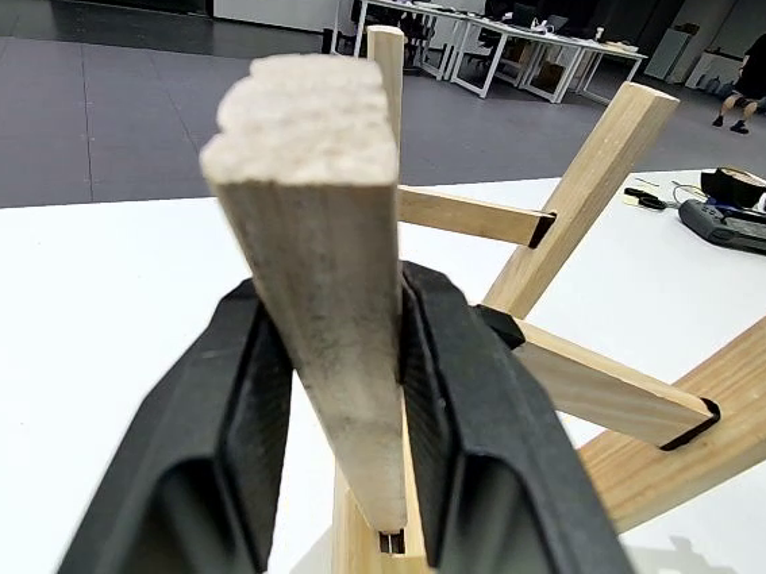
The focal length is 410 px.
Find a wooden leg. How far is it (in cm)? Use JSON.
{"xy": [638, 114], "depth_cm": 15.4}
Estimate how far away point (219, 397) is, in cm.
6.0
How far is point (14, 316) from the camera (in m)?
0.294
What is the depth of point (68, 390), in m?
0.258
